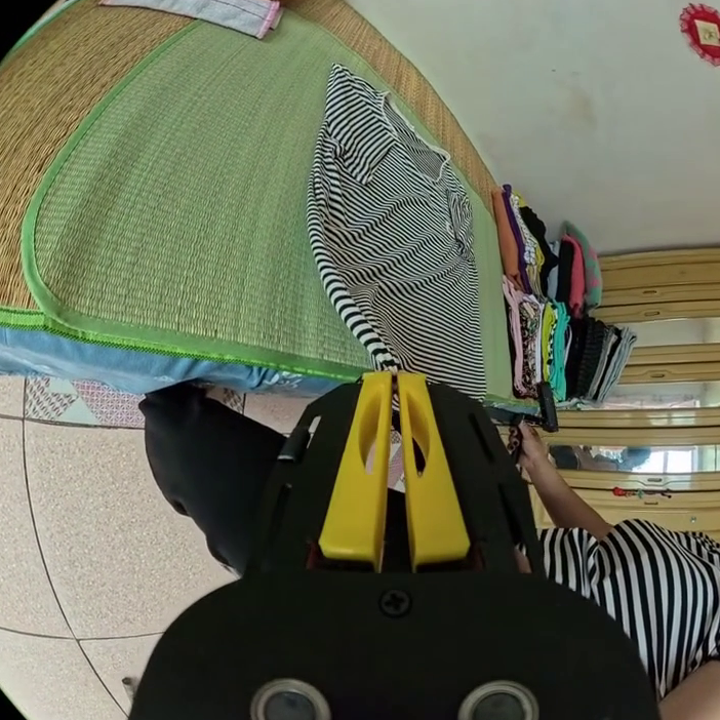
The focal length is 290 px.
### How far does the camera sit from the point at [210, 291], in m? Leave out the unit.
0.308

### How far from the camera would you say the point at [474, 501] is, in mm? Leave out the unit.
67

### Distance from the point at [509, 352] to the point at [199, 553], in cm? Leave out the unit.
139.0

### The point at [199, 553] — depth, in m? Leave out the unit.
0.733

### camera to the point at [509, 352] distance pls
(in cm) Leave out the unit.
111.0

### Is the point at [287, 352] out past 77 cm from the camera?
no

